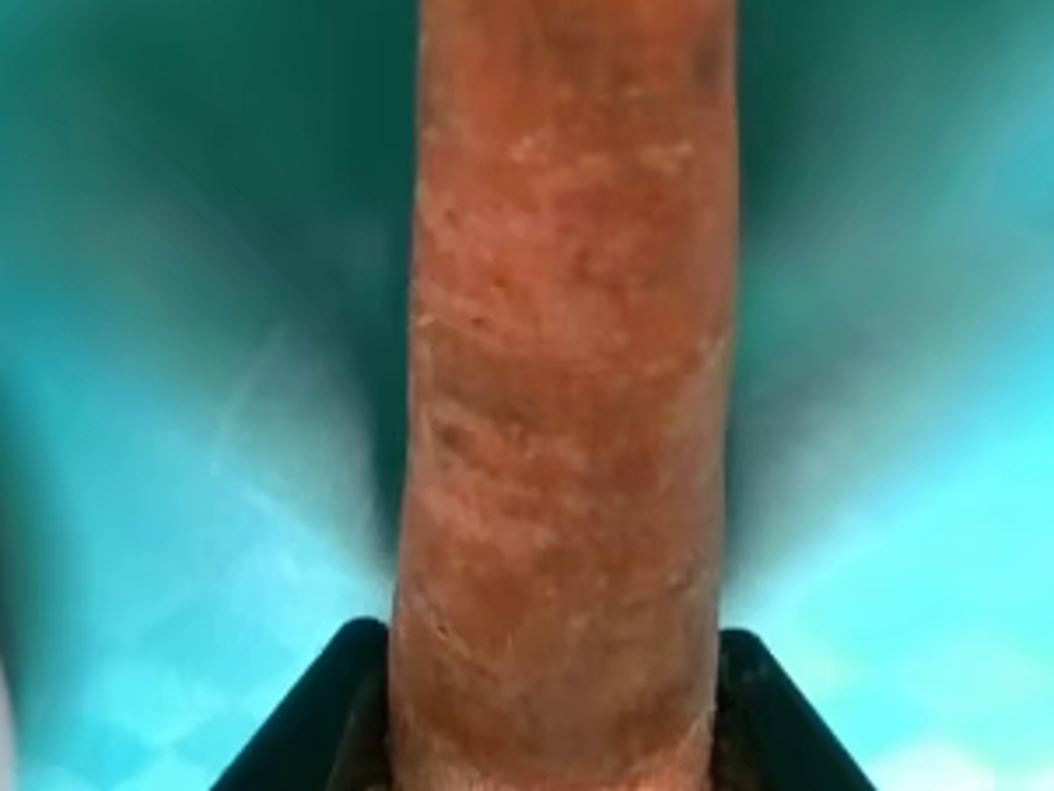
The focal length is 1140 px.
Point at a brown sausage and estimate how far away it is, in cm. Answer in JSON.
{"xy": [583, 183], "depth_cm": 6.6}
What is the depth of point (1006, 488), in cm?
9.9
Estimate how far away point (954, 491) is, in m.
0.10
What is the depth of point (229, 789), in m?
0.07
